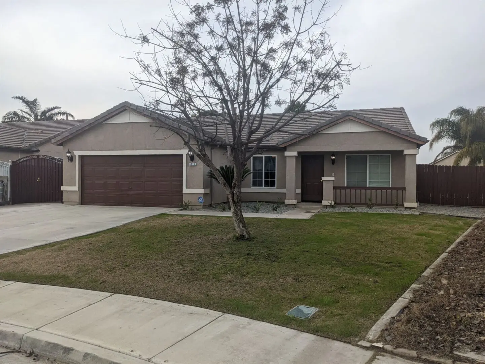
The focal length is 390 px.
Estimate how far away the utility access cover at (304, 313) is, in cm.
484.8
